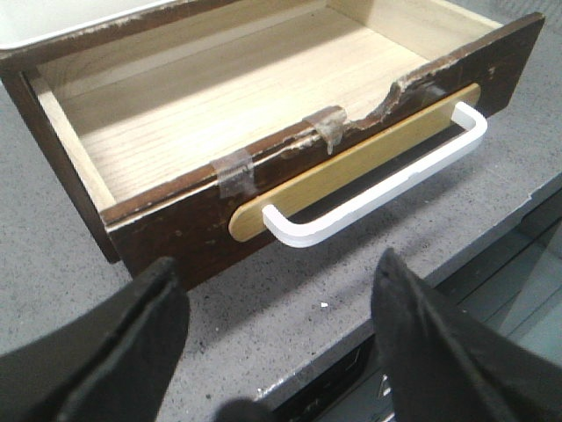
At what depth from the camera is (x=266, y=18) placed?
0.433m

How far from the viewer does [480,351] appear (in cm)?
7.3

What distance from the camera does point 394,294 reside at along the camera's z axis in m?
0.102

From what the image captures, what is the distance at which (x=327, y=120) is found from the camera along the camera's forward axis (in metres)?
0.230

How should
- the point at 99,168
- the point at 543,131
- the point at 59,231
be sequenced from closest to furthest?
the point at 99,168, the point at 59,231, the point at 543,131

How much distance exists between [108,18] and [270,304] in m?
0.245

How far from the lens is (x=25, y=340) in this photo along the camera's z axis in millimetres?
356

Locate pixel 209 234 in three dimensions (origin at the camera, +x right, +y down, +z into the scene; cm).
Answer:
(-3.8, 2.3, 22.8)

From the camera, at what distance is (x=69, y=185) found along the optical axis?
1.115ft

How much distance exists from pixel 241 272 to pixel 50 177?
0.270m

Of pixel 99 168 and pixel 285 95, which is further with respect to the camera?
pixel 285 95

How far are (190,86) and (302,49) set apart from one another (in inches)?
4.50

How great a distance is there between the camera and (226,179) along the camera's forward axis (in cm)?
21.0

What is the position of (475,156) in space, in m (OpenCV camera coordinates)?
(0.210, -0.038, 0.469)

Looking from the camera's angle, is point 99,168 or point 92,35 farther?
point 99,168

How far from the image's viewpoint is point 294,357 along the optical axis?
32.9 cm

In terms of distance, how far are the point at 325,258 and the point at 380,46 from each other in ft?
0.679

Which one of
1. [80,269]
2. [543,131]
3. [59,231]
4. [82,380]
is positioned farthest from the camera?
[543,131]

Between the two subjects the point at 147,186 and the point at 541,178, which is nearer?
the point at 147,186

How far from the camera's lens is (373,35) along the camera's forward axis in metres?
0.424

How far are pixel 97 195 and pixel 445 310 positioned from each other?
18.8 centimetres

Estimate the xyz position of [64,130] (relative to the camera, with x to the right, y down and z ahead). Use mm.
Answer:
(-131, -37, 262)

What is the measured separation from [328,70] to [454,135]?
0.135m
